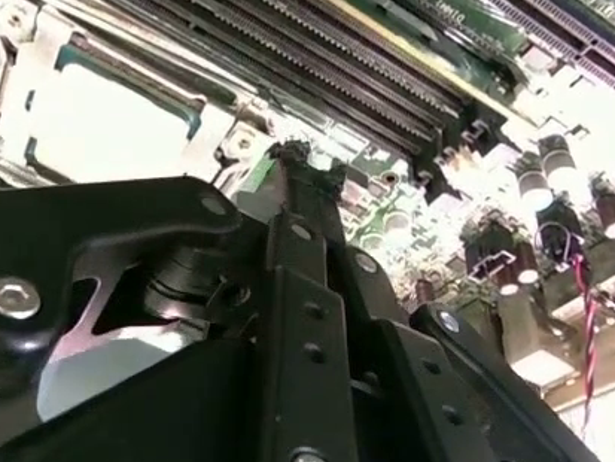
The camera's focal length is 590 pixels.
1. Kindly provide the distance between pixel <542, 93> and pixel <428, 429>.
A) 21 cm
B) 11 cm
B) 11 cm
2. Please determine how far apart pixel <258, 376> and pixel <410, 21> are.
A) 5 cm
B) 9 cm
B) 9 cm
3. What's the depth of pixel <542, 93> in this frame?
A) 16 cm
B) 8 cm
A) 16 cm
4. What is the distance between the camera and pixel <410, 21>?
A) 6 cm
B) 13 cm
B) 13 cm
